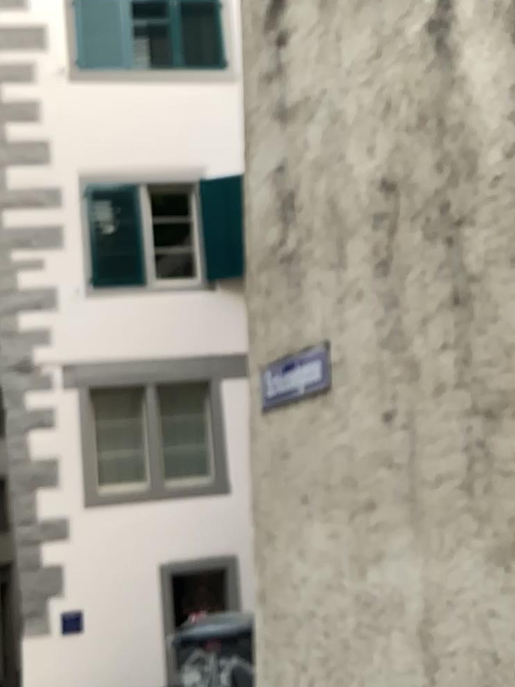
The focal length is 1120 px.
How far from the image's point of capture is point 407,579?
4.40 meters

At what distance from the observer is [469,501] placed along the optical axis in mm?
3977

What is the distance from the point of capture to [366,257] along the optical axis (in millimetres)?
4860

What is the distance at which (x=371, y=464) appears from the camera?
187 inches

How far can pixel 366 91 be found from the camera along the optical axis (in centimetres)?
490

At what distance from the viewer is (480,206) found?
3917 mm
